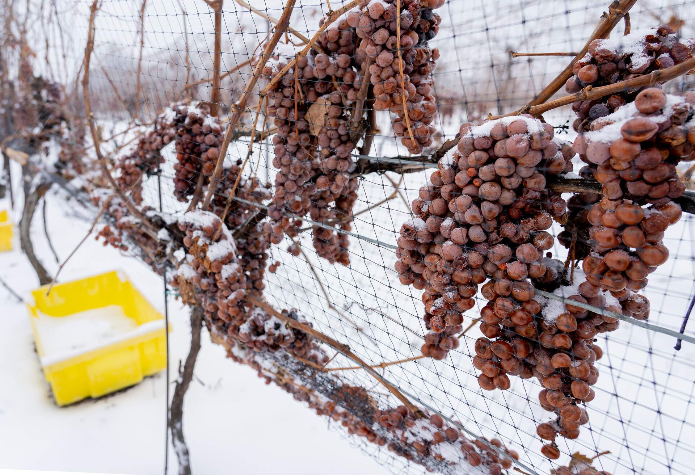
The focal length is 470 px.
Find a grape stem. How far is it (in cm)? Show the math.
Position in the image: (333, 345)
Edge pixels: (250, 294), (421, 411)
Span in pixels = sqrt((421 - 250)**2 + (411 - 294)**2) = 207 px
Physical span ~ 21.6 cm
Distance from the camera = focal length * physical span / span in pixels = 470 * 21.6 / 207 = 49.0 cm
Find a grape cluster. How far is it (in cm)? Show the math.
Position in the image: (316, 142)
Edge pixels: (316, 251), (329, 28)
Span in pixels = sqrt((329 - 316)**2 + (251 - 28)**2) = 223 px
Physical span ~ 20.5 cm
Distance from the camera = focal length * physical span / span in pixels = 470 * 20.5 / 223 = 43.2 cm
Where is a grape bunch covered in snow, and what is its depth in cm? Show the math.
Position in the image: (483, 225)
Edge pixels: (422, 352), (533, 118)
Span in pixels = sqrt((533 - 422)**2 + (352 - 118)**2) = 259 px
Physical span ~ 17.0 cm
Distance from the camera = focal length * physical span / span in pixels = 470 * 17.0 / 259 = 30.8 cm
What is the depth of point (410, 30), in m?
0.35
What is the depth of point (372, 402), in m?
0.49
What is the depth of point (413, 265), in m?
0.35
